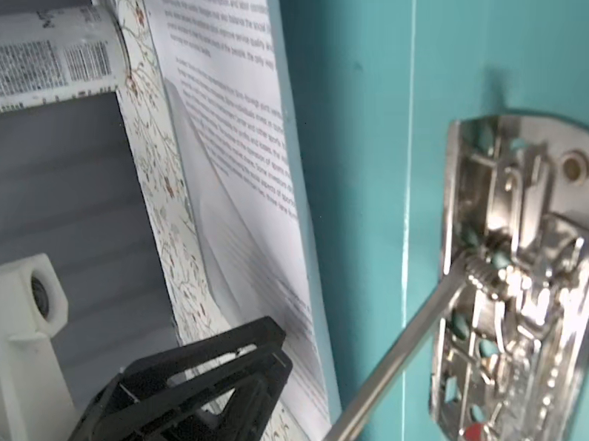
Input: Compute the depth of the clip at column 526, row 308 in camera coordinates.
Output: Roughly 9.9 cm from the viewpoint.
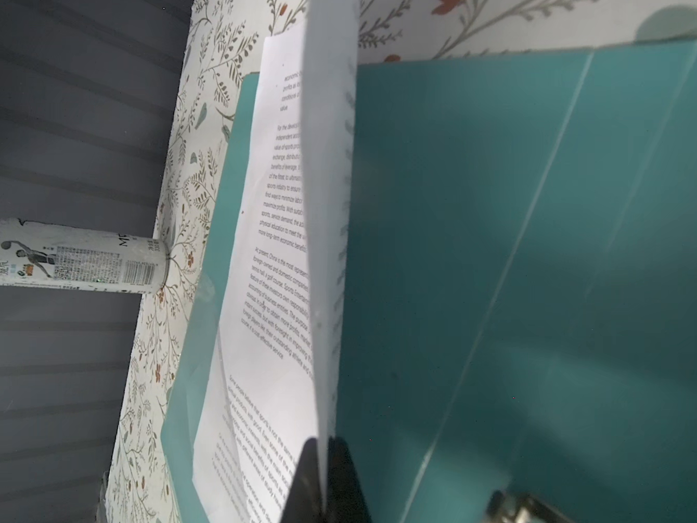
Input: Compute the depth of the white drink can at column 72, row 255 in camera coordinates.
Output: Roughly 30.4 cm from the viewpoint.
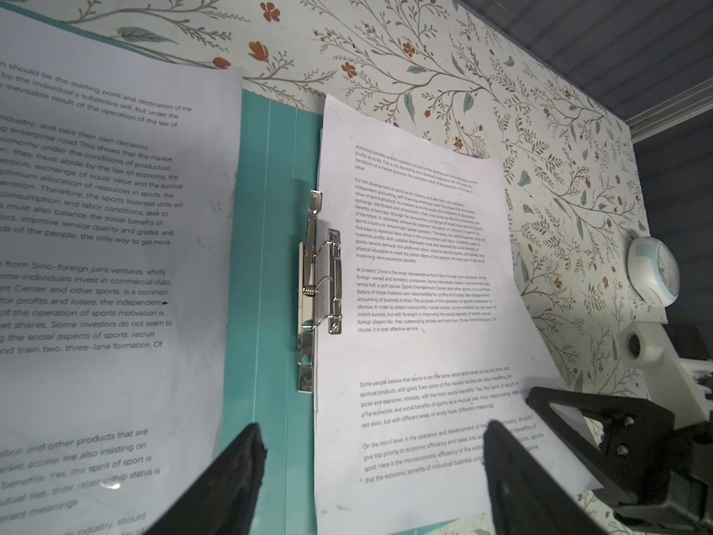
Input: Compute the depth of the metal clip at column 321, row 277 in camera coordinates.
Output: Roughly 22.0 cm from the viewpoint.
